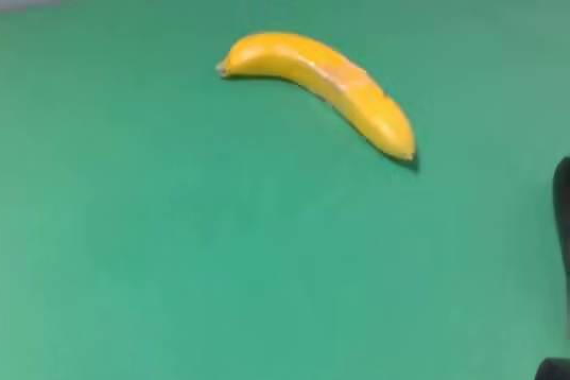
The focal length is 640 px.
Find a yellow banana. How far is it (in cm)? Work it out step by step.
Location: (325, 86)
Edge pixels: (236, 42), (412, 126)
Size in pixels = √((412 - 236)² + (126 - 42)²) = 195 px
Actual size ≈ 16.8 cm
Distance = focal length × actual size / size in pixels = 640 × 16.8 / 195 = 55.1 cm
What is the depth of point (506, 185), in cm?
50.9
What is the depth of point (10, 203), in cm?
47.2
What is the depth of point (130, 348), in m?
0.410
